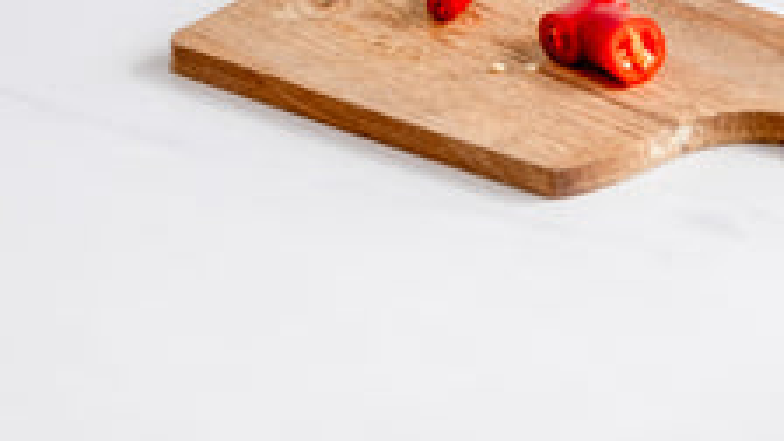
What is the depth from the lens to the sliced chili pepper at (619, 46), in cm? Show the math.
Edges: (623, 2), (623, 89)
Actual size across the view ~ 2.3 cm
Apparent size = 89 - 2 = 87 px
Focal length ~ 5370 px
Distance from the camera = focal length * actual size / apparent size = 5370 * 2.3 / 87 = 142.0 cm
